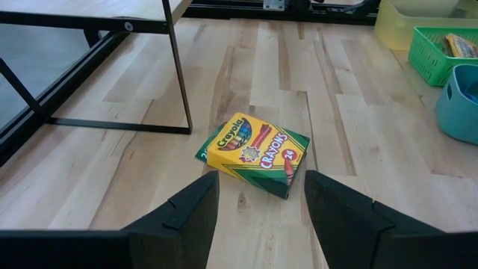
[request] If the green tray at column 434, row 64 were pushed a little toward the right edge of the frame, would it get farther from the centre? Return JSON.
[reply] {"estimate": "yes"}
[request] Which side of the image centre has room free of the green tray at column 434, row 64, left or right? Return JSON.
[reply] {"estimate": "left"}
